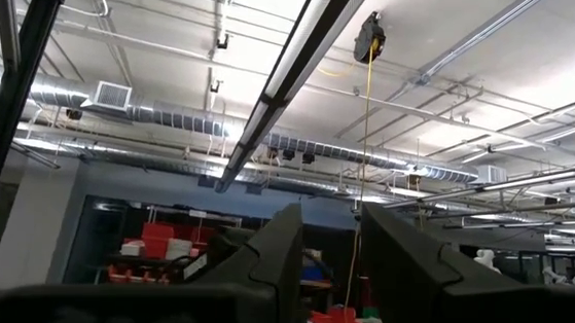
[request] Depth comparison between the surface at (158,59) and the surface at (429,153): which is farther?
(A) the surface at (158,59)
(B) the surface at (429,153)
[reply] B
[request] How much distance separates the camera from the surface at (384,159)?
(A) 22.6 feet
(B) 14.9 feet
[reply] B
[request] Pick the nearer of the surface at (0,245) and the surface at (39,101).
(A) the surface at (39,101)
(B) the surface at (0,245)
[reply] A
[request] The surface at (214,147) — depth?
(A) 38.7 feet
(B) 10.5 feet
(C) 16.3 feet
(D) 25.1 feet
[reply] C
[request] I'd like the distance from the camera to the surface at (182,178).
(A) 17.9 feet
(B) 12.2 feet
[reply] A
